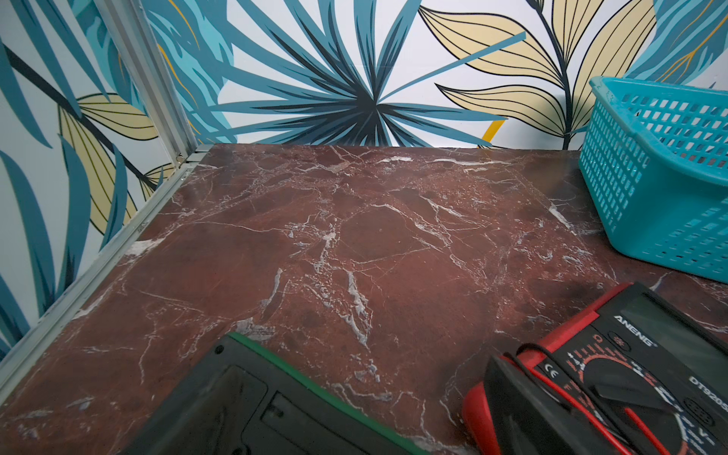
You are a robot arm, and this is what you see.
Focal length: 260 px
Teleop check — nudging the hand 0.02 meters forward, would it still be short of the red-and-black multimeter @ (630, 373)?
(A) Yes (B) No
A

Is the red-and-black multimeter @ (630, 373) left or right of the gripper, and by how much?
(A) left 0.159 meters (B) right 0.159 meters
B

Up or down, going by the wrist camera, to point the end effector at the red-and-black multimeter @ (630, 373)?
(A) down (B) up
A

